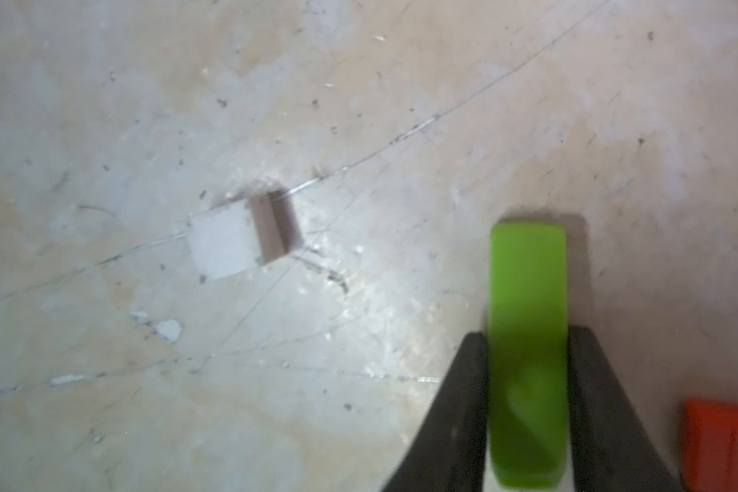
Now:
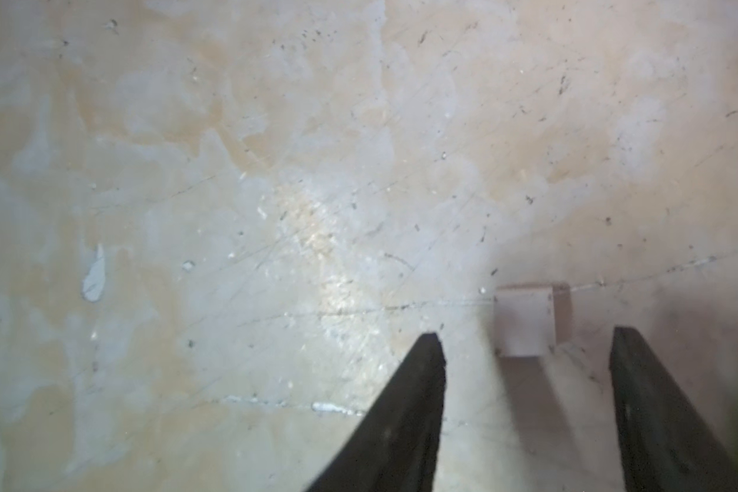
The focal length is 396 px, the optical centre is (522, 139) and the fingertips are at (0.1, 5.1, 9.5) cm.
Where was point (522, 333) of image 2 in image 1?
[220, 253]
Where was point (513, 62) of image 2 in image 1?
out of view
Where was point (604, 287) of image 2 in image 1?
[326, 179]
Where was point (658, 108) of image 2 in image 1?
out of view
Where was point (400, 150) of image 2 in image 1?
[61, 83]
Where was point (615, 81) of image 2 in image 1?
out of view
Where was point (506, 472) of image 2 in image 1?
[263, 392]
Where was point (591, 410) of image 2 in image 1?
[336, 311]
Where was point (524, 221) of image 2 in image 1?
[222, 129]
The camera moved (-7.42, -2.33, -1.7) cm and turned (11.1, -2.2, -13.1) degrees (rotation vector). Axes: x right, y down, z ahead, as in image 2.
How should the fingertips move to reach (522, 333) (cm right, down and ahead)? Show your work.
Match in image 1: (220, 253)
Lens distortion: small
Without the rotation = (220, 253) rotated by (-11.1, 2.2, 13.1) degrees = (199, 262)
Shift in x = 199 − 522 = -323 px
Pixels from centre = 199 − 522 = -323 px
Depth = (focal length × move right − pixels from centre × move ahead) / shift = (396 × (-7.42) − (-323) × (-1.7)) / (-323) = (-2938.32 − 549.1) / (-323) = -3487.42 / (-323) = 10.8 cm
Right of the camera ≈ 0.0 cm
Down from the camera ≈ 4.9 cm
Offset = (right, down, depth) − fingertips = (0.0, 4.9, 10.8) − (0.1, 5.1, 9.5) = (-0.1, -0.2, 1.3) cm
Between the fingers? maybe
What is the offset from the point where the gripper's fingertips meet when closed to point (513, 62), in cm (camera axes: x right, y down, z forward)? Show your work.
Match in image 1: out of view, so can't triangulate
Estimated depth ≈ 13.2 cm
Right of the camera ≈ -0.3 cm
Down from the camera ≈ -2.4 cm
Offset = (right, down, depth) − fingertips = (-0.3, -2.4, 13.2) − (0.1, 5.1, 9.5) = (-0.4, -7.5, 3.7) cm
Between the fingers? no
